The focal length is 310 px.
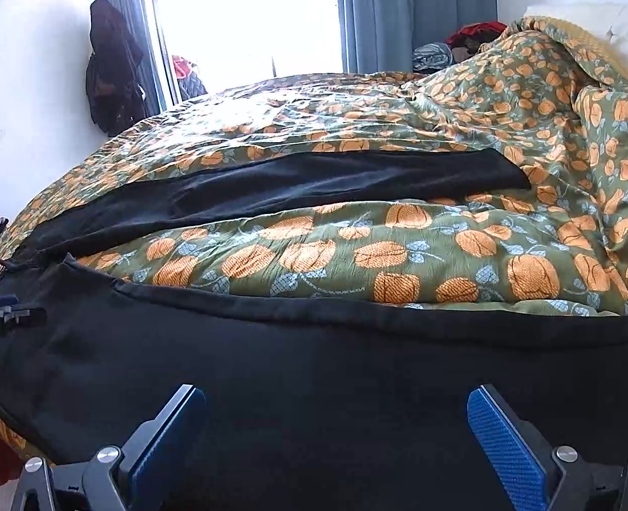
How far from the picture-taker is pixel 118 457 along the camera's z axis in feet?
0.186

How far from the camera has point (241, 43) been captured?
239.4cm

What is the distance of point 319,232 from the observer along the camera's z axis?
29.1 centimetres

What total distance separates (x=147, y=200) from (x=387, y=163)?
372mm

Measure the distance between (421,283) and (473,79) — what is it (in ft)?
2.691

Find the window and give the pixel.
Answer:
[250, 10]

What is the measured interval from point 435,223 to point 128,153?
3.262 ft

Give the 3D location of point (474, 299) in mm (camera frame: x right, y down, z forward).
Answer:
(112, 29, 196)

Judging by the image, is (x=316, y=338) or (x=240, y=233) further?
(x=240, y=233)

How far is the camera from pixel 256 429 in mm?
140

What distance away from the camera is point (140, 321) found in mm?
224

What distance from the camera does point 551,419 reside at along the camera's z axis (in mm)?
107

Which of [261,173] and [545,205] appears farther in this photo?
[261,173]

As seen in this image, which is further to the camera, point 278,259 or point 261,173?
point 261,173

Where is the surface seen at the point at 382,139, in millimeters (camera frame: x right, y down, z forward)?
(108, -191, 478)

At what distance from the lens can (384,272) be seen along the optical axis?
0.736ft

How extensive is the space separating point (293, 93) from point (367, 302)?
115.8cm

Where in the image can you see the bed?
(432, 253)

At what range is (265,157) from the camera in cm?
50.3
